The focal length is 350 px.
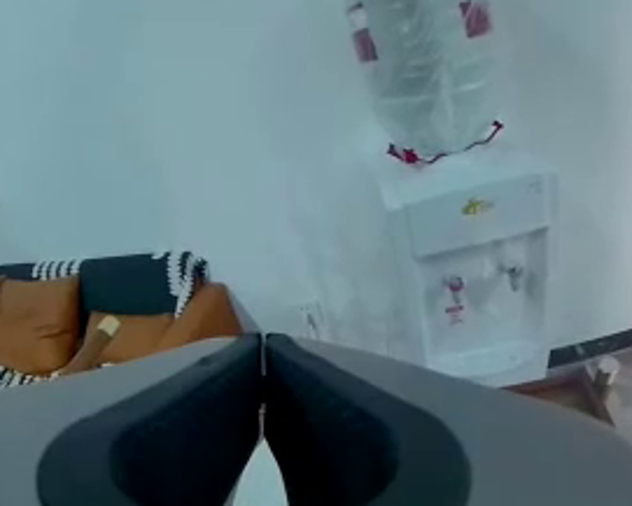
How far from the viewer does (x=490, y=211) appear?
1.845 ft

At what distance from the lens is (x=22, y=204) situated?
3.632ft

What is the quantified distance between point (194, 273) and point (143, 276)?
18.1 cm

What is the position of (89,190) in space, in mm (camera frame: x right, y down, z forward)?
(-753, -183, 1015)

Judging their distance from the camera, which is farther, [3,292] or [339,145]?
[3,292]

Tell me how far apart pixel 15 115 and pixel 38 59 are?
10.12 inches

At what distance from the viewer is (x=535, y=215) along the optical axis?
22.21 inches

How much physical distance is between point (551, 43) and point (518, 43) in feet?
0.268

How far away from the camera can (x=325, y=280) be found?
3.444 ft

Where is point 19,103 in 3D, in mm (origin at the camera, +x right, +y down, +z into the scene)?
(-1032, -473, 886)

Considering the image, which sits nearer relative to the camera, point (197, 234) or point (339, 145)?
point (339, 145)

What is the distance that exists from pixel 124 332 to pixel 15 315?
22.12 inches

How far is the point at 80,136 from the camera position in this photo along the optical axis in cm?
91.8

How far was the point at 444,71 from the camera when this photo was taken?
19.38 inches

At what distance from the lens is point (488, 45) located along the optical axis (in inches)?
19.12

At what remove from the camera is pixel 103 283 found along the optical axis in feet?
3.661

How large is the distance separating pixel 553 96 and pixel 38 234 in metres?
1.761

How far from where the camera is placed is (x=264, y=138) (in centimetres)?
84.7

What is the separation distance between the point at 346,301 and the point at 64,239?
1060 millimetres

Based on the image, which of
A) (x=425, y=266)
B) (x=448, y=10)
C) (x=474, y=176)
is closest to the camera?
(x=448, y=10)

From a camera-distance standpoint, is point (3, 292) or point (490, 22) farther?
point (3, 292)

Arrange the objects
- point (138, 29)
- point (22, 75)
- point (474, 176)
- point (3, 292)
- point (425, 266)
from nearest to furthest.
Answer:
point (474, 176)
point (425, 266)
point (138, 29)
point (22, 75)
point (3, 292)

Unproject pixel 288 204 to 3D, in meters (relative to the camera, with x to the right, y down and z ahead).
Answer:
(-0.073, -0.129, 0.935)
